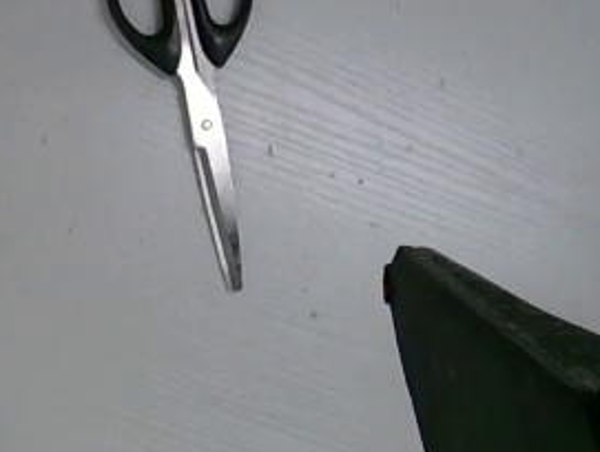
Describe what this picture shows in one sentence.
A pair of scissors with dark handles lies on a pale, scuffed surface, with a dark gripper finger reaching in from the lower right.

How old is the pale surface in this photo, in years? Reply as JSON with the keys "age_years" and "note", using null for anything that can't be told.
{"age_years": null, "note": "The age of the surface can't be told from the photo."}

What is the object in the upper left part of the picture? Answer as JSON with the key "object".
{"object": "scissors"}

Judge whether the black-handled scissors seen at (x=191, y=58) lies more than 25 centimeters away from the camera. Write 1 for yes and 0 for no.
1

